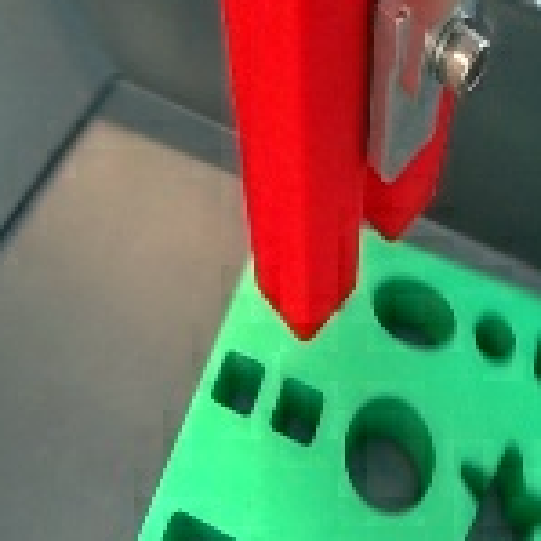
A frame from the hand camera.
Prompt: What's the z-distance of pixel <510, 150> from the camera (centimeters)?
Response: Looks like 39.2 centimeters.

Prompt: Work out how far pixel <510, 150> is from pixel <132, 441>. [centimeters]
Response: It comes to 30.4 centimeters.

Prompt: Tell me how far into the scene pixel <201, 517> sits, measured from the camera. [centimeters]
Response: That's 32.5 centimeters.

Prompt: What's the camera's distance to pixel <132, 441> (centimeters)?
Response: Close to 39.7 centimeters.

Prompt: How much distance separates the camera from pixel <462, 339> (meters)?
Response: 0.356 meters from the camera.

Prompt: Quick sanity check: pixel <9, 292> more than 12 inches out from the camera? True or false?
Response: true

